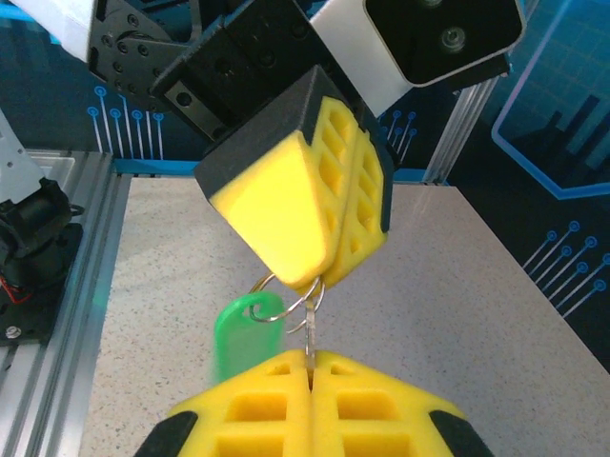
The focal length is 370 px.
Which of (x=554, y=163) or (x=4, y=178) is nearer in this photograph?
(x=4, y=178)

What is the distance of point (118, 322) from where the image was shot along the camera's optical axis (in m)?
0.465

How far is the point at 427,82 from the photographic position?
14.6 cm

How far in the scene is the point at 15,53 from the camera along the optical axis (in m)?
0.577

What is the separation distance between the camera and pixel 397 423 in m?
0.060

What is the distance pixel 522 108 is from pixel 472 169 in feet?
0.546

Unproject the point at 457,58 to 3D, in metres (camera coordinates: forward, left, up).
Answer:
(0.136, -0.055, 0.064)

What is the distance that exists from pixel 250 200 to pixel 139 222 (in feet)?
1.836

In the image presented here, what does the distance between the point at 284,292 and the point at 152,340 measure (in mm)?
189

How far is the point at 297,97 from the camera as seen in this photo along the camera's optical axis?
114mm

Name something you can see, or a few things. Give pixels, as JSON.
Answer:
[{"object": "flat silvery key", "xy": [309, 334]}, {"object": "thin wire keyring", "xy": [276, 320]}]

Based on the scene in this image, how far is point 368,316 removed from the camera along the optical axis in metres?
0.548

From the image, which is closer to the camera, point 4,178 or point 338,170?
point 338,170

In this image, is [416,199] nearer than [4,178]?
No

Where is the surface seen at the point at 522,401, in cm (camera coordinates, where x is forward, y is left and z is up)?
(49.0, -28.7, -22.5)

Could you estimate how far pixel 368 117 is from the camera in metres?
0.143

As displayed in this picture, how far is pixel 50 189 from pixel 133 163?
1.125ft

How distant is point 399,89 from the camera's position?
154 millimetres
